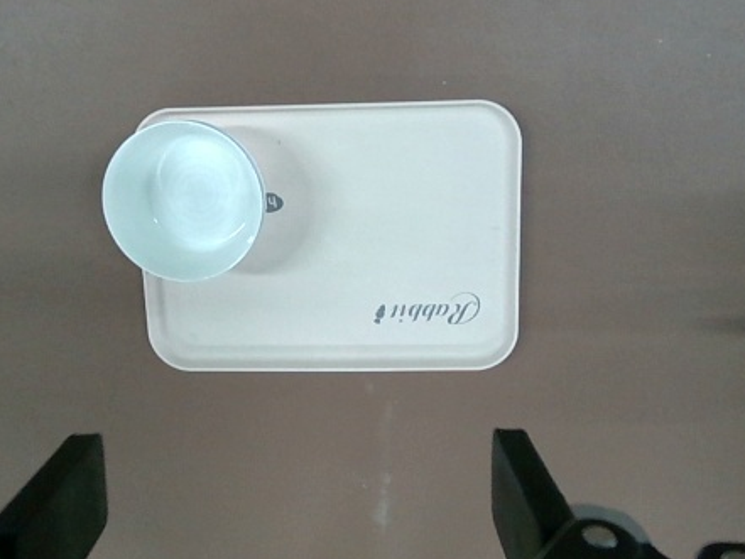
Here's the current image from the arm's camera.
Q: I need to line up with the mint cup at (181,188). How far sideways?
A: Something like 12 centimetres left.
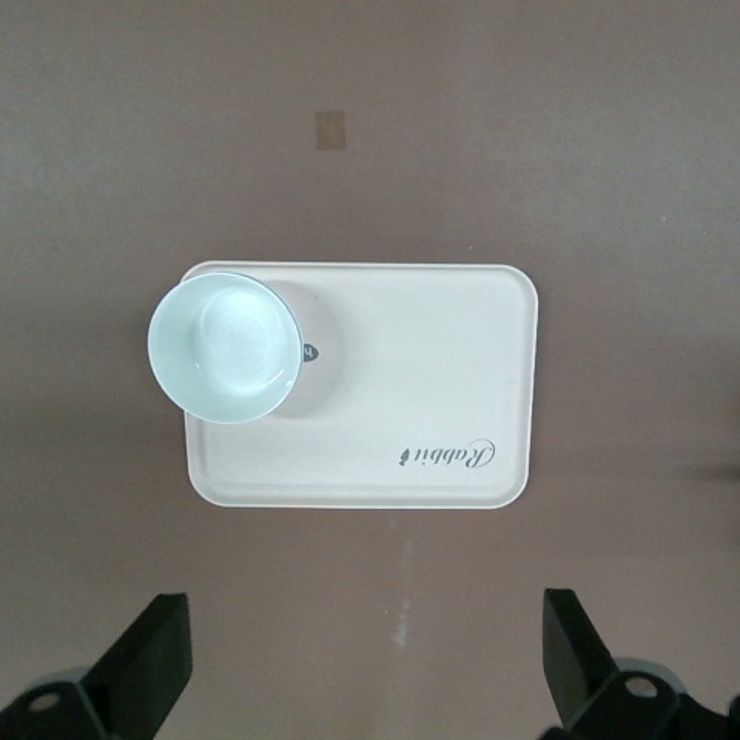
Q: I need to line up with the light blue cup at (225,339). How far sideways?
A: Something like 14 centimetres left.
